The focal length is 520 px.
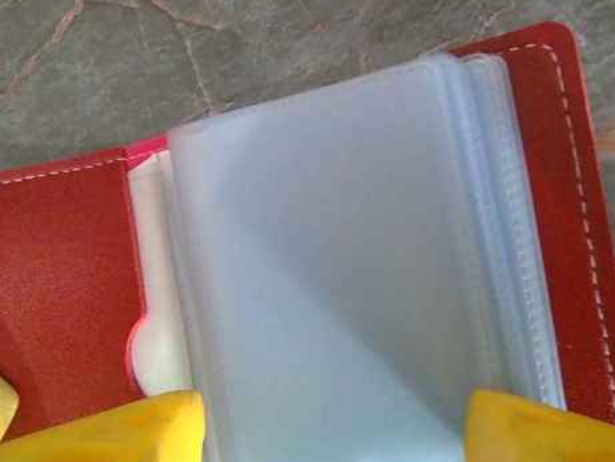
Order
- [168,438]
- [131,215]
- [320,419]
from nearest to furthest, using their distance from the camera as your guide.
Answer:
[168,438] < [320,419] < [131,215]

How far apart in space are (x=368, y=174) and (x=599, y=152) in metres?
0.041

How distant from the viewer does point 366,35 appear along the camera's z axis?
0.343ft

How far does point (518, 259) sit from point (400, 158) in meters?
0.026

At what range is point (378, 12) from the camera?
0.103 meters

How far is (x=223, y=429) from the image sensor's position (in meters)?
0.108

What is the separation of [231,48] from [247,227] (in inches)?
1.68

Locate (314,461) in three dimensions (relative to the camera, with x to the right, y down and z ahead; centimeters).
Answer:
(0.1, 4.4, 10.0)

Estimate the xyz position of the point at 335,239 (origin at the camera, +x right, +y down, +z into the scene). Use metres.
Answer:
(0.005, 0.002, 0.097)

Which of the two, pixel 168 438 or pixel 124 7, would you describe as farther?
pixel 124 7

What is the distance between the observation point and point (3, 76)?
14.7cm

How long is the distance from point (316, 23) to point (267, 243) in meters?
0.048

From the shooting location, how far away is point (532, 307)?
8.4cm

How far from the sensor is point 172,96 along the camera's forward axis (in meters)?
0.124

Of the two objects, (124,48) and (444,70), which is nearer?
(444,70)

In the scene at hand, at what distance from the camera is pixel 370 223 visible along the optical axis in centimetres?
9.4

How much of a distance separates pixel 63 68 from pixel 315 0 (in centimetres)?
7.2

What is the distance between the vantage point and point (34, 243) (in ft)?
0.423

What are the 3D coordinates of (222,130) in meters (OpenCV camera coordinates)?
(-0.017, -0.020, 0.105)

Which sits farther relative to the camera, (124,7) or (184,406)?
(124,7)

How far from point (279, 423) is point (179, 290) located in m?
0.037

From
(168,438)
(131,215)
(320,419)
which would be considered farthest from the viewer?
(131,215)

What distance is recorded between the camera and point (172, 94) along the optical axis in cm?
12.4
